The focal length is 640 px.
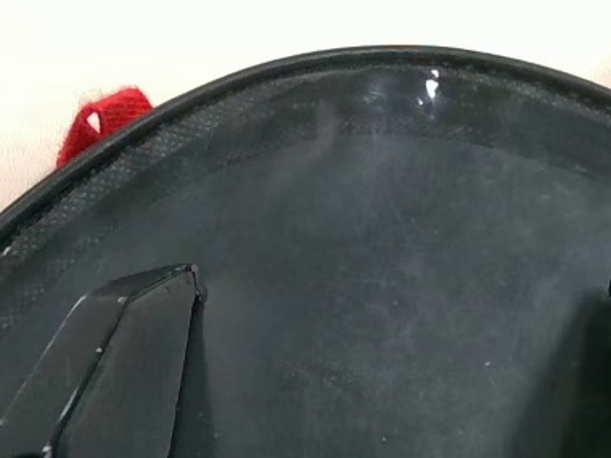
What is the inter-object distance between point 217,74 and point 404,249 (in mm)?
66

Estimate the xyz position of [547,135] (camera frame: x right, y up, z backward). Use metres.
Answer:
(0.047, 0.018, -0.120)

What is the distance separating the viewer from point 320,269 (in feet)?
0.36

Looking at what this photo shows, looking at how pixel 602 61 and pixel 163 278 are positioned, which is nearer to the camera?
pixel 163 278

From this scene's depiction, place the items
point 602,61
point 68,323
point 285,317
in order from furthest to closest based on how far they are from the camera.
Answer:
point 602,61 → point 285,317 → point 68,323

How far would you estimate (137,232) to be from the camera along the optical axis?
0.11 meters

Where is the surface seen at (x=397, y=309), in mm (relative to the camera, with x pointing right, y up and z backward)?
(16, -14, -105)

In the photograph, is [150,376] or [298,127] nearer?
[150,376]

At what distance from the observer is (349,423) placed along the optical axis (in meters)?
0.10

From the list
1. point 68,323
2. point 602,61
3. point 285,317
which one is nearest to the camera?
point 68,323

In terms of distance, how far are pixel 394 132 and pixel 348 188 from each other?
1.6cm

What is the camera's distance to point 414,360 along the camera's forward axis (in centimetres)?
10.1

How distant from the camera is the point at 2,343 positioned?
102 millimetres

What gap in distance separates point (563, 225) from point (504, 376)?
0.03 m

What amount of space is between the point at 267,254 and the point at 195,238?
13 millimetres

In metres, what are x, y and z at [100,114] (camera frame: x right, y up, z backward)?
(-0.044, 0.025, -0.140)

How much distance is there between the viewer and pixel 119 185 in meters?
0.12

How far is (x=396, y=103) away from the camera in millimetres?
124

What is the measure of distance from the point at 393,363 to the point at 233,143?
5.0 cm

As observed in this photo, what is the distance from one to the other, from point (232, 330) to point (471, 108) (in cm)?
6.3

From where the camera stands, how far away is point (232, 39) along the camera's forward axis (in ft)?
0.50

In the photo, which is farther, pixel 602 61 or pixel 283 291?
pixel 602 61

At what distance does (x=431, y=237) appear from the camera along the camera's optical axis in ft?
0.37
